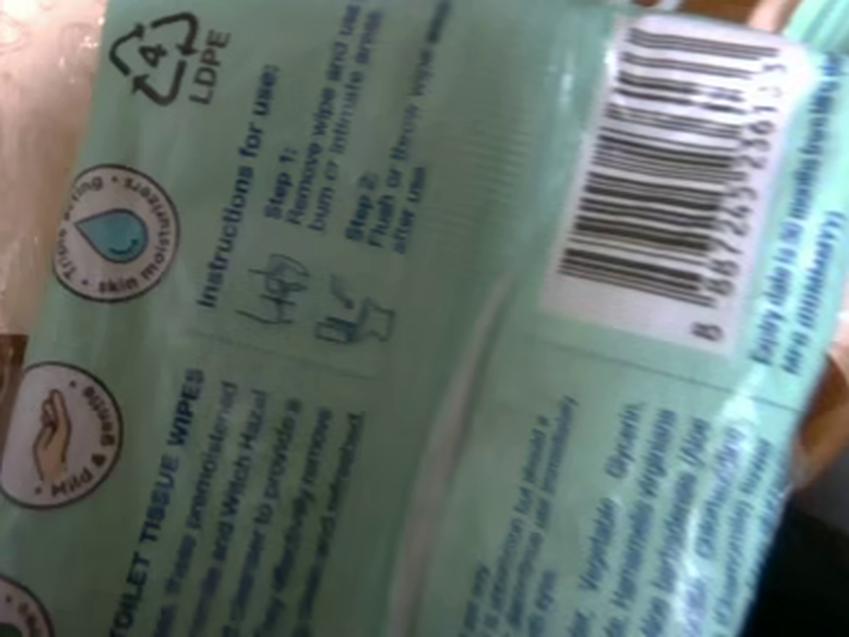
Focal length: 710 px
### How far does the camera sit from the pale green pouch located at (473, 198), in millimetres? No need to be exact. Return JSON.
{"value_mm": 65}

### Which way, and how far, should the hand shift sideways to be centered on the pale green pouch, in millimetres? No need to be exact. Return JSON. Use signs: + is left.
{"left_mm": -14}

